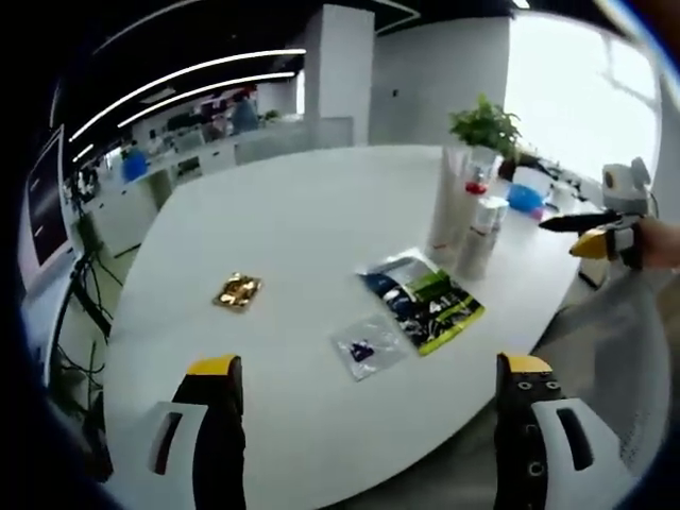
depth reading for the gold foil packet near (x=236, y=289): 29.0 centimeters
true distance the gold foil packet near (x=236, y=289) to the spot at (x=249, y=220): 21.7 centimeters
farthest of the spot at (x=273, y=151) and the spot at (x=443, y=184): the spot at (x=273, y=151)
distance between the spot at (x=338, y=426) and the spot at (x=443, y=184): 30.1 centimeters
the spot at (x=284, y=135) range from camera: 105.2 centimeters
